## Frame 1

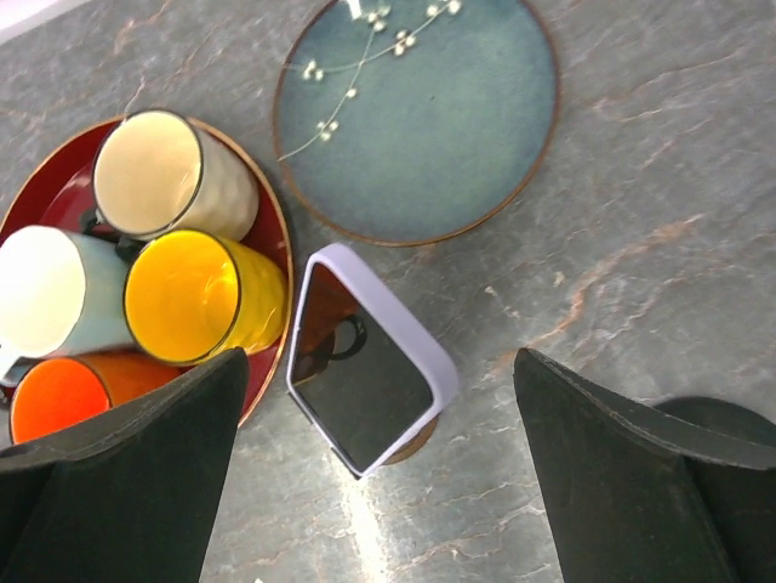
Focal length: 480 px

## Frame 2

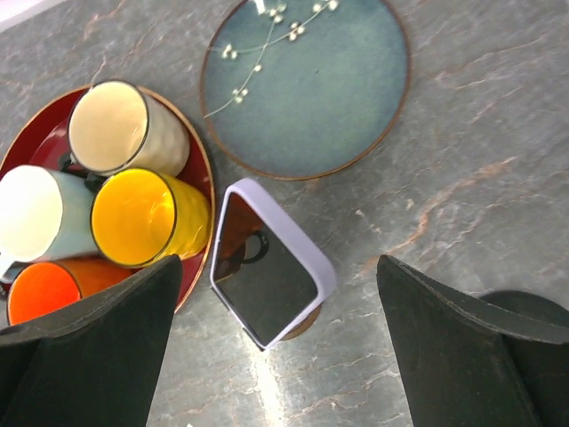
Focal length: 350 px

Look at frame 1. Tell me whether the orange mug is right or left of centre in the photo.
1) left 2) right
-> 1
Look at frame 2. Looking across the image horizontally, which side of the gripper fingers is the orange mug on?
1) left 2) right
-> 1
